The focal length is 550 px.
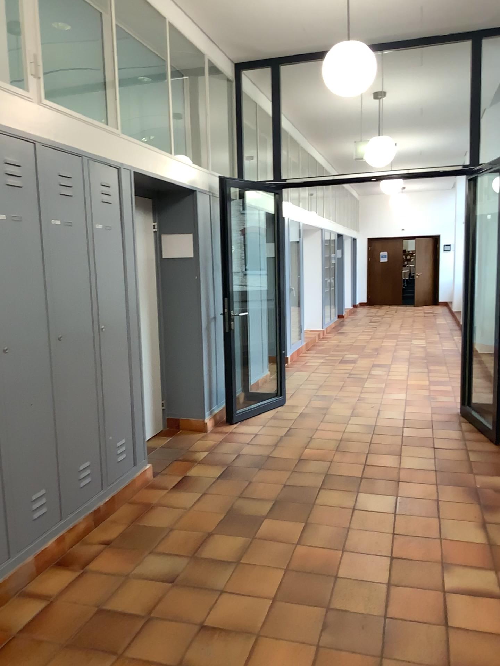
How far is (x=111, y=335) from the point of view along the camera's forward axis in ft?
11.4

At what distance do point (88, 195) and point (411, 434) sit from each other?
128 inches

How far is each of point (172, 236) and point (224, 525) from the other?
8.54 ft

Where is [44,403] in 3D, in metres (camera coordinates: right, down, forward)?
(-1.04, 0.39, 2.81)

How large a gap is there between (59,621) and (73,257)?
1.79m

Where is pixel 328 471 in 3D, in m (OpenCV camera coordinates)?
(0.57, 1.04, 3.98)

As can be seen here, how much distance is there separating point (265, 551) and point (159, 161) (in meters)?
2.71

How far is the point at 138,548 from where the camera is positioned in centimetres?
295

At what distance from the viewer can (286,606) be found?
2.44 m

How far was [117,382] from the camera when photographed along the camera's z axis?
357 centimetres

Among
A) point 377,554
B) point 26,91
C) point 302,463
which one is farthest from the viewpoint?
point 302,463

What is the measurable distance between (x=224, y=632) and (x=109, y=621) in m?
0.50

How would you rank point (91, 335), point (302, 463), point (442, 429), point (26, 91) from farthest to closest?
point (442, 429) > point (302, 463) > point (91, 335) > point (26, 91)

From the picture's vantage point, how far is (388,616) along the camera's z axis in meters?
2.37

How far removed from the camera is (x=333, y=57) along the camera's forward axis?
12.7 feet

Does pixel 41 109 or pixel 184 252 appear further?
pixel 184 252

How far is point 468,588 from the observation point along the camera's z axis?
2.55 m

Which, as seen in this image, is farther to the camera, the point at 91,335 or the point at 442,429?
the point at 442,429

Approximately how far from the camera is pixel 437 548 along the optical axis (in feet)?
9.49

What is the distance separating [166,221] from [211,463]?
6.84ft

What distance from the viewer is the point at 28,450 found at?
2.71m

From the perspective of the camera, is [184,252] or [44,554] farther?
[184,252]

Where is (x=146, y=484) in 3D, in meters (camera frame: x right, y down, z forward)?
(-0.71, 1.09, 3.80)
